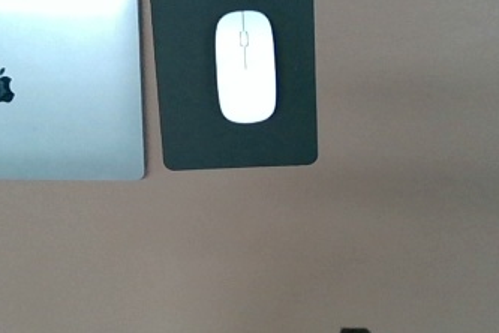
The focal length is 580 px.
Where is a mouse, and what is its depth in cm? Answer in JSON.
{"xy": [245, 33], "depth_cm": 57.3}
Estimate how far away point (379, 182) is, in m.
0.616
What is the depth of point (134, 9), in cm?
58.5
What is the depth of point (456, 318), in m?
0.644
